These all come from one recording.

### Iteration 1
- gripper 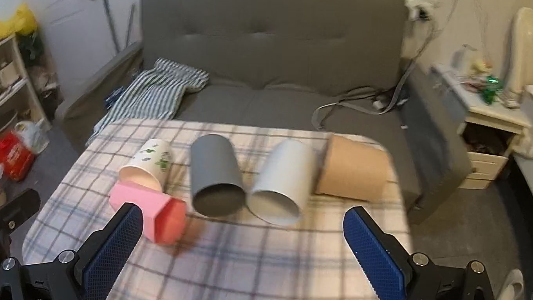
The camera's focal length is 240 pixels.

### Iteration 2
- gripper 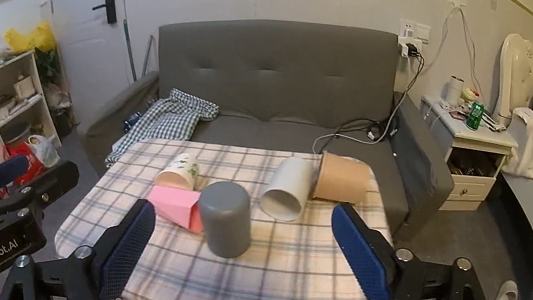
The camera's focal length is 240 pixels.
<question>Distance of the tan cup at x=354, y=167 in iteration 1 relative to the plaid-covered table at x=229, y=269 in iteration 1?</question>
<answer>194 mm</answer>
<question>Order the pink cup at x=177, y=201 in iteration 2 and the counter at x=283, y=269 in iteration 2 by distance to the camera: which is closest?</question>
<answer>The counter</answer>
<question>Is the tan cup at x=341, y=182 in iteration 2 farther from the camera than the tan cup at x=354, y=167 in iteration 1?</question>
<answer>Yes</answer>
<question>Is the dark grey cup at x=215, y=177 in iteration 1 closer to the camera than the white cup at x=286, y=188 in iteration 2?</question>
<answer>Yes</answer>
